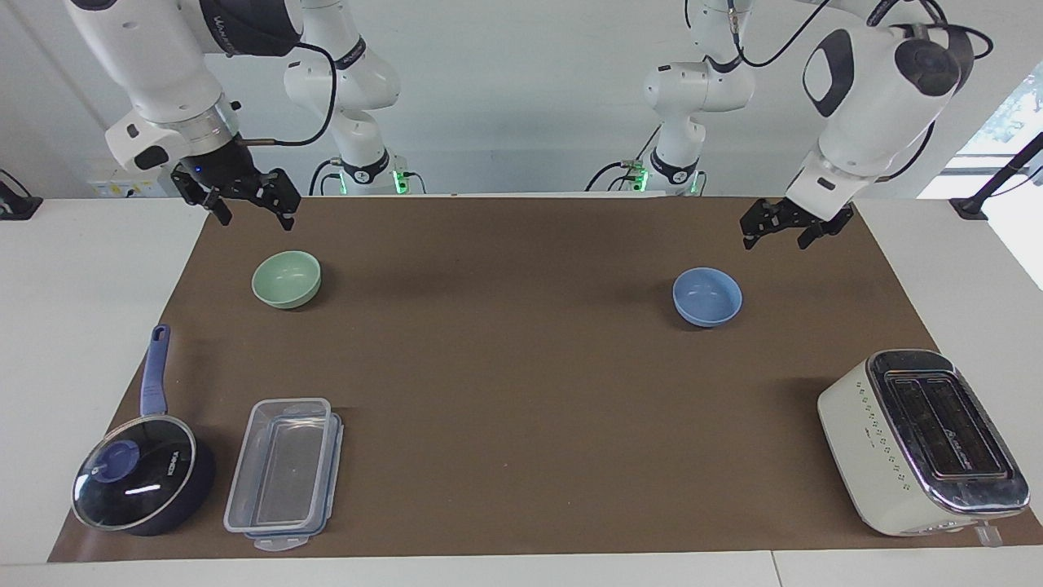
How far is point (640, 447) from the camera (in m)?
0.890
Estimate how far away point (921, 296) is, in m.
1.104
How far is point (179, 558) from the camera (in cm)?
77.5
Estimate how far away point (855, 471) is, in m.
0.815
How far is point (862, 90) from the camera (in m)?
0.558
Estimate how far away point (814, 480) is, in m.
0.860
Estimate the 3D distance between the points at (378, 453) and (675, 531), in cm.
51.4
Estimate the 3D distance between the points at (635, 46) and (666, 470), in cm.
131.5
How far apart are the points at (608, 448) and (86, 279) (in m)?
1.146
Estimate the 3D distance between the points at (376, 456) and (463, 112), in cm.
128.0
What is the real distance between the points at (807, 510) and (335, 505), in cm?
78.0
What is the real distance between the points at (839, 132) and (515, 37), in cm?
119.5
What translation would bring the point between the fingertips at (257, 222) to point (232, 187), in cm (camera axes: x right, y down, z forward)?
0.9, -3.4, -7.9
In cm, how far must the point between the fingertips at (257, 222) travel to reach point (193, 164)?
15.6
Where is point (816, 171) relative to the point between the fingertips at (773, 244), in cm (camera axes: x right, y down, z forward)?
-4.1, -7.4, -18.9
